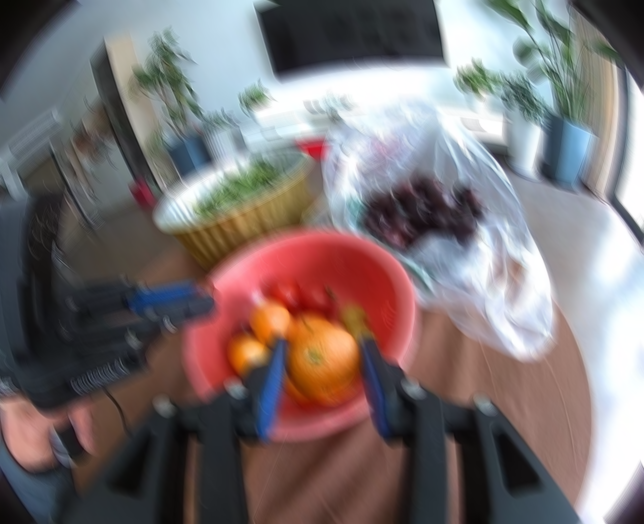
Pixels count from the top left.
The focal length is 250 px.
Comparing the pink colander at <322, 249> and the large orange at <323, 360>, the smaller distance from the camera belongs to the large orange.
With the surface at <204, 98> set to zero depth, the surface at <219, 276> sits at -1.44 m.
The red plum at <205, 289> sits 0.17 m from the camera.
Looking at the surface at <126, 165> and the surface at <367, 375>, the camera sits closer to the surface at <367, 375>.
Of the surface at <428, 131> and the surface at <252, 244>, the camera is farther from the surface at <252, 244>.
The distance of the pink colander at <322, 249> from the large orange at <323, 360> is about 0.16 m.
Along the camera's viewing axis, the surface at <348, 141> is 0.23 m out.
